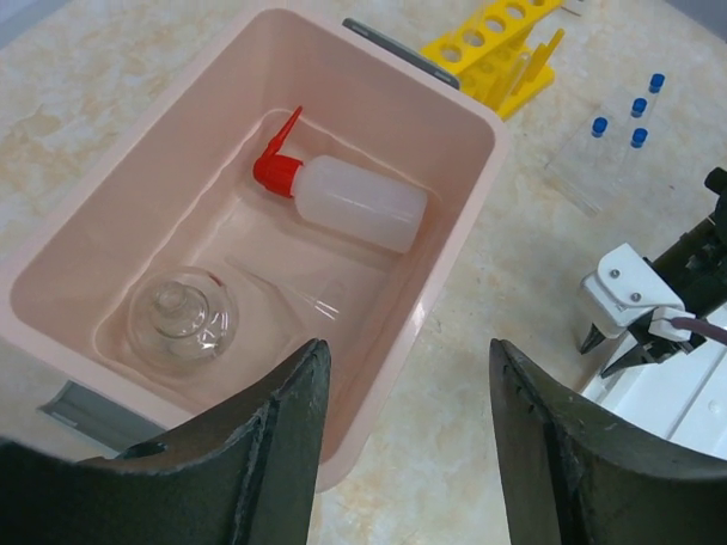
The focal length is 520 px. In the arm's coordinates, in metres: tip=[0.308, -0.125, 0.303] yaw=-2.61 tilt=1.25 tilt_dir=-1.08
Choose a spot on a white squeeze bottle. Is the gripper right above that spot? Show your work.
White squeeze bottle: at (355, 202)
Where the gripper would land: (368, 420)
Gap right in the image ≈ -0.011 m
Gap up in the image ≈ 0.189 m
Image right, in the arm's axes = (cos(yaw), sin(yaw)) = (cos(-2.61), sin(-2.61)) = (-0.862, -0.507)
Image up, in the arm's axes = (-sin(yaw), cos(yaw)) = (0.507, -0.862)
Move = gap right · image right + gap up · image up = -0.011 · (-0.862, -0.507) + 0.189 · (0.507, -0.862) = (0.105, -0.157) m
New position = tip + move = (0.308, -0.125) + (0.105, -0.157) = (0.413, -0.282) m
Length of the move = √(0.105² + (-0.157)²) = 0.189 m
Lined up (within 0.02 m)? 0.189 ≥ 0.02, so no
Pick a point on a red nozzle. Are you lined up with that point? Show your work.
Red nozzle: at (274, 170)
Where the gripper would land: (368, 420)
Gap right in the image ≈ -0.081 m
Gap up in the image ≈ 0.216 m
Image right, in the arm's axes = (cos(yaw), sin(yaw)) = (cos(-2.61), sin(-2.61)) = (-0.862, -0.507)
Image up, in the arm's axes = (-sin(yaw), cos(yaw)) = (0.507, -0.862)
Move = gap right · image right + gap up · image up = -0.081 · (-0.862, -0.507) + 0.216 · (0.507, -0.862) = (0.179, -0.145) m
New position = tip + move = (0.308, -0.125) + (0.179, -0.145) = (0.487, -0.270) m
Length of the move = √(0.179² + (-0.145)²) = 0.230 m
Lined up (within 0.02 m)? 0.230 ≥ 0.02, so no
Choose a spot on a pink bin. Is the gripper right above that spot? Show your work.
Pink bin: at (169, 208)
Where the gripper would land: (368, 420)
Gap right in the image ≈ -0.149 m
Gap up in the image ≈ 0.157 m
Image right, in the arm's axes = (cos(yaw), sin(yaw)) = (cos(-2.61), sin(-2.61)) = (-0.862, -0.507)
Image up, in the arm's axes = (-sin(yaw), cos(yaw)) = (0.507, -0.862)
Move = gap right · image right + gap up · image up = -0.149 · (-0.862, -0.507) + 0.157 · (0.507, -0.862) = (0.208, -0.060) m
New position = tip + move = (0.308, -0.125) + (0.208, -0.060) = (0.516, -0.185) m
Length of the move = √(0.208² + (-0.060)²) = 0.216 m
Lined up (within 0.02 m)? 0.216 ≥ 0.02, so no
